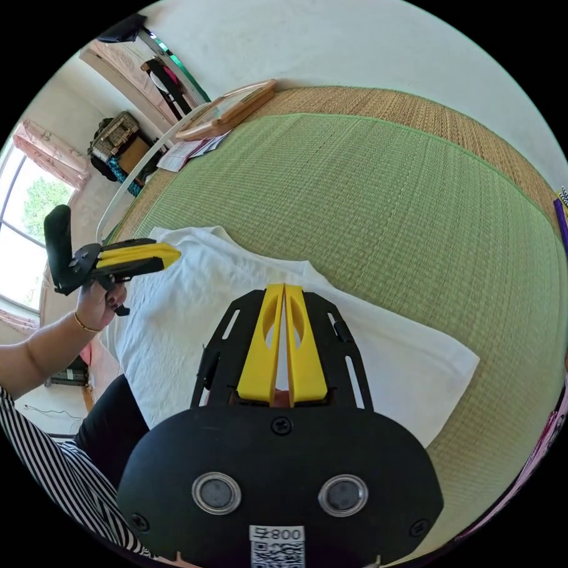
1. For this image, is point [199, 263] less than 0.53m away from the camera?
yes
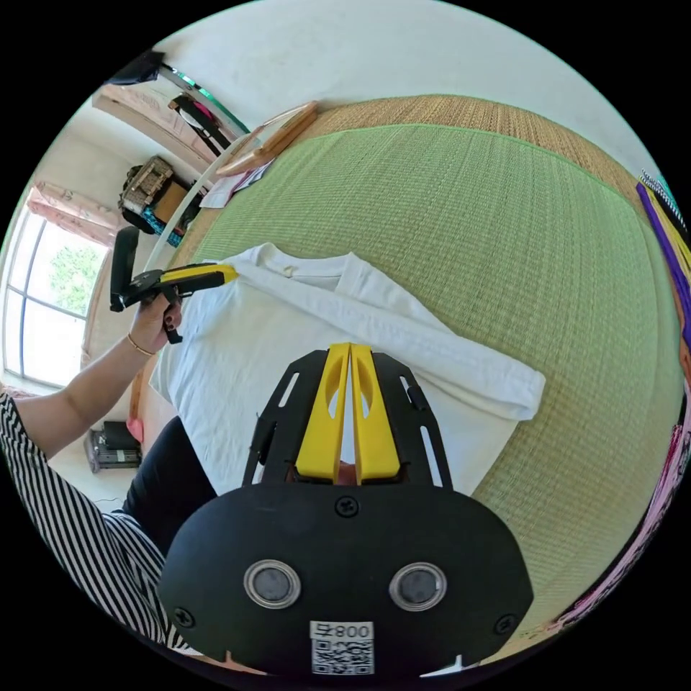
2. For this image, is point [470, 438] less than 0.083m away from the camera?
no
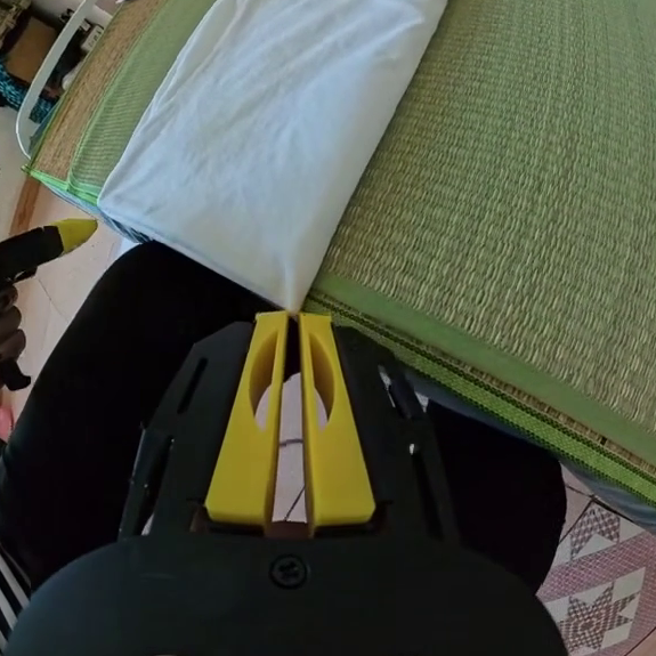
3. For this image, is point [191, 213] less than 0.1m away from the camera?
no
